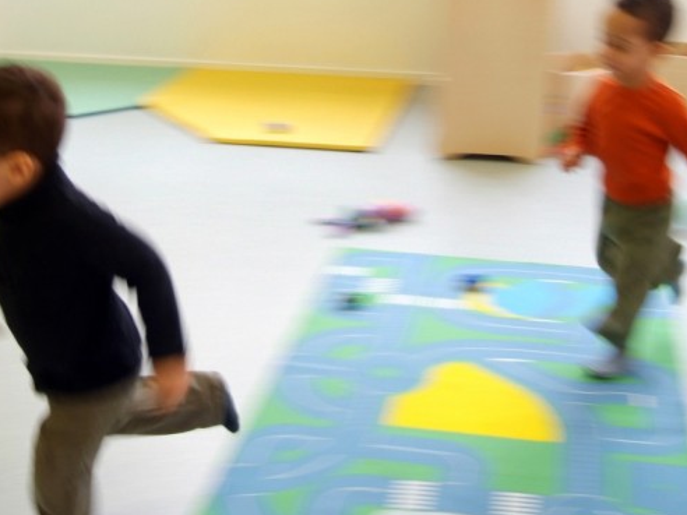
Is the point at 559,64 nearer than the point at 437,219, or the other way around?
the point at 437,219

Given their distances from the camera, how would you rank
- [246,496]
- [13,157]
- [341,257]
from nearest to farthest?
[13,157] < [246,496] < [341,257]

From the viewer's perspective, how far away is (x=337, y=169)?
3.79 metres

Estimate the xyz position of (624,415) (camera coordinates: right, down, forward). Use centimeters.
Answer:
(60, 33, 241)

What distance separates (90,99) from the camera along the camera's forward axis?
4489mm

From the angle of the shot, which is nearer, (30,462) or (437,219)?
(30,462)

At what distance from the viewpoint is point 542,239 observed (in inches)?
128

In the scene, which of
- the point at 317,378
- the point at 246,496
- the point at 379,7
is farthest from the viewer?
the point at 379,7

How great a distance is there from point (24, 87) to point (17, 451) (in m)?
0.97

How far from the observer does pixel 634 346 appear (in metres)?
2.68

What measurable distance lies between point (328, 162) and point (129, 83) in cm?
129

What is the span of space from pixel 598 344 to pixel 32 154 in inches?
60.2

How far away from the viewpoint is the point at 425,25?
467 centimetres

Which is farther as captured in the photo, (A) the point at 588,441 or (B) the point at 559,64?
(B) the point at 559,64

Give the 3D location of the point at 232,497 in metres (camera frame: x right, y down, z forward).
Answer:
(-0.21, 0.45, 2.15)

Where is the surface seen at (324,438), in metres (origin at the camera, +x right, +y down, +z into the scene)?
(-0.04, 0.37, 2.31)

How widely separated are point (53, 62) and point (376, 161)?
6.34 ft

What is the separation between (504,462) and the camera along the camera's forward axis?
88.6 inches

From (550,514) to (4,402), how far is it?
1.21 m

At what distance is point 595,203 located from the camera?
354 centimetres

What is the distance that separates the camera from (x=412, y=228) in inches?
131

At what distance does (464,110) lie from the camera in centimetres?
383

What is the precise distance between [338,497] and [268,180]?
173 cm
